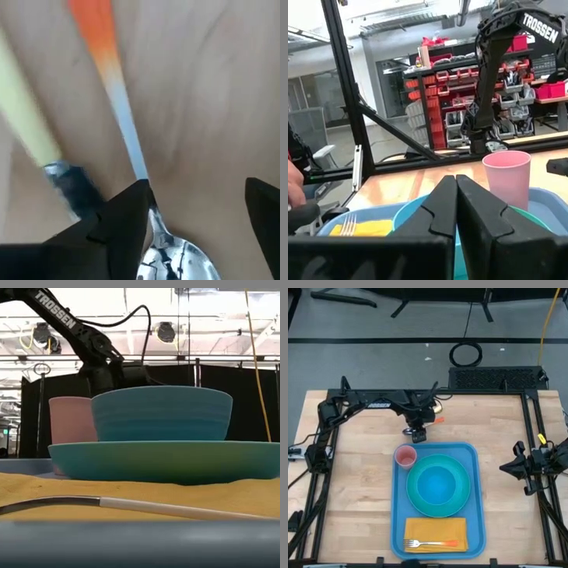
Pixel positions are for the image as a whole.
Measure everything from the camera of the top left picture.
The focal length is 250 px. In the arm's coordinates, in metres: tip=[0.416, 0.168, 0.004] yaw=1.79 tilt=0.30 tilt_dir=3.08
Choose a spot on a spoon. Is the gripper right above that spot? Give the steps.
Spoon: pixel (170, 257)
Spot straight below the gripper: (193, 185)
Gap right in the image ≈ -0.010 m
Gap up in the image ≈ -0.032 m
Image right, in the arm's axes = (cos(yaw), sin(yaw)) = (cos(1.79), sin(1.79)) = (-0.217, 0.976)
Image up, in the arm's axes = (-sin(yaw), cos(yaw)) = (-0.976, -0.217)
Move = gap right · image right + gap up · image up = -0.010 · (-0.217, 0.976) + (-0.032) · (-0.976, -0.217) = (0.033, -0.003) m
New position = tip + move = (0.416, 0.168) + (0.033, -0.003) = (0.449, 0.165) m
Length of the move = √(0.033² + (-0.003)²) = 0.033 m
Lined up (within 0.02 m)? 0.033 ≥ 0.02, so no
